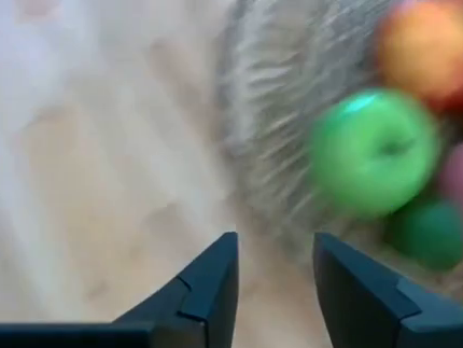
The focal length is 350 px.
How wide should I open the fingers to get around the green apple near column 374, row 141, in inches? 3.4
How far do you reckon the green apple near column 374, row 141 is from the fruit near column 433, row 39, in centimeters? 8.1
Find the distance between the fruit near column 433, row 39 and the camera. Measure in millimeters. 220
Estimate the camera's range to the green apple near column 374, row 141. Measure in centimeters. 20.6
